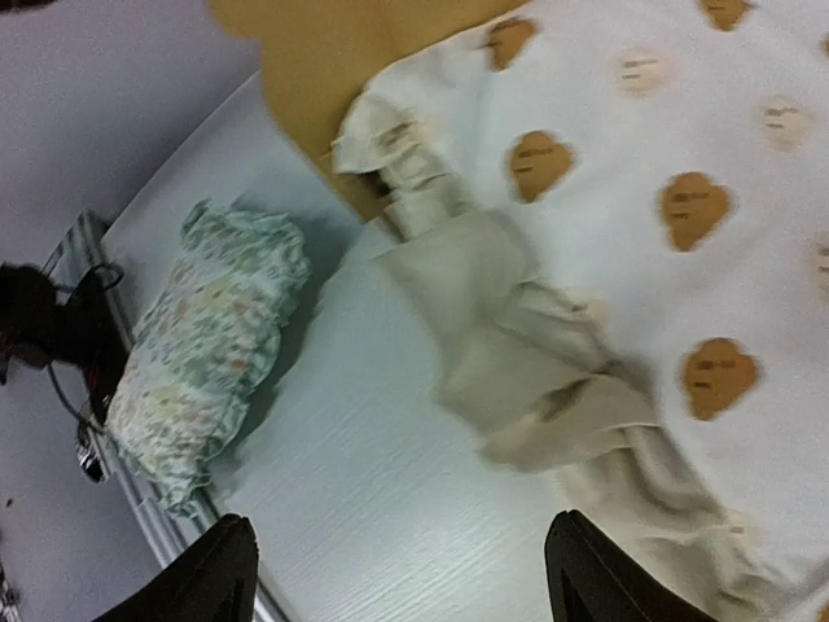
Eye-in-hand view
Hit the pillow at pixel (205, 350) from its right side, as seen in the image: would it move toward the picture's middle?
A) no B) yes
A

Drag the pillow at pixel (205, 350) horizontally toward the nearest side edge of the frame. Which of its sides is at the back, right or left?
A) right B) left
A

